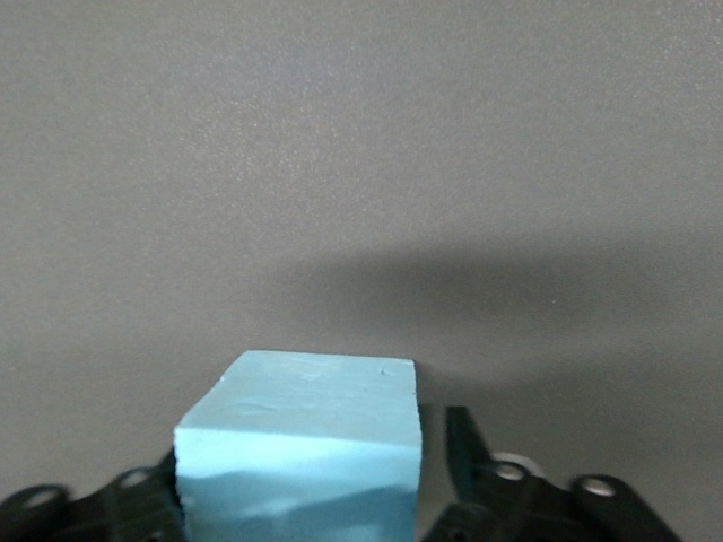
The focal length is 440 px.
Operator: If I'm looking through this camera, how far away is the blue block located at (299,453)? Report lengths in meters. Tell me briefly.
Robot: Its depth is about 0.102 m.
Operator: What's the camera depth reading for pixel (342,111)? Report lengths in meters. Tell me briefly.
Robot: Estimated at 0.148 m.
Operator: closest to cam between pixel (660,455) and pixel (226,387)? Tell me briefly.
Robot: Pretty sure it's pixel (226,387).
